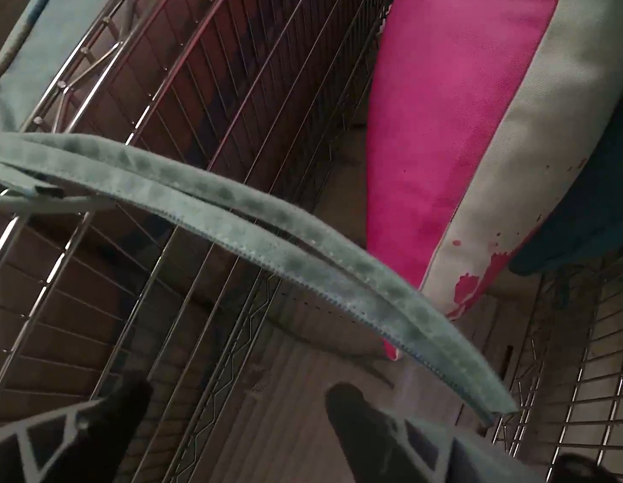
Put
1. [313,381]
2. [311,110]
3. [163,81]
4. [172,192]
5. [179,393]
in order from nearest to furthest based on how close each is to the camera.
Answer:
[172,192] → [163,81] → [179,393] → [311,110] → [313,381]

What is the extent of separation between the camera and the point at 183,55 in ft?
0.794

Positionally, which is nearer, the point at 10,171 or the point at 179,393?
the point at 10,171

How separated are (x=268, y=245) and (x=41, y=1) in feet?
0.755

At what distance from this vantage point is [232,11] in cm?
28.1

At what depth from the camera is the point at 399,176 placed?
0.296 meters

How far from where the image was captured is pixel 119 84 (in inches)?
7.80

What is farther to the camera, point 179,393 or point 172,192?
point 179,393

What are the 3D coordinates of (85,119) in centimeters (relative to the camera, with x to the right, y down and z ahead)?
(-9.4, -5.4, 16.7)

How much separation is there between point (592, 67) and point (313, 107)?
0.377m

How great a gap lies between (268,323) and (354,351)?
14.8 centimetres

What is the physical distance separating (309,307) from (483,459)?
633mm

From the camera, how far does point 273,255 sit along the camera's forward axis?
0.123 metres

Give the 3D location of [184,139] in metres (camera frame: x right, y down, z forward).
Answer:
(-0.084, -0.072, 0.281)

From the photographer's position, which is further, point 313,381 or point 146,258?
point 313,381

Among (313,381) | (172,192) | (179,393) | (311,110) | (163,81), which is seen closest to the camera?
(172,192)

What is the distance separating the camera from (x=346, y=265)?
0.389 ft

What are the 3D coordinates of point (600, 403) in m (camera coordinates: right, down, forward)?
(0.250, 0.132, 0.344)

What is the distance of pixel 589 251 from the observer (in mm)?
385

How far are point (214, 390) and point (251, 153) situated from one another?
31.2cm

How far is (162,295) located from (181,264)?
0.032 metres

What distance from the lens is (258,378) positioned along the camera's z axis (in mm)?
679

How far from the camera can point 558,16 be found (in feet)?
0.653
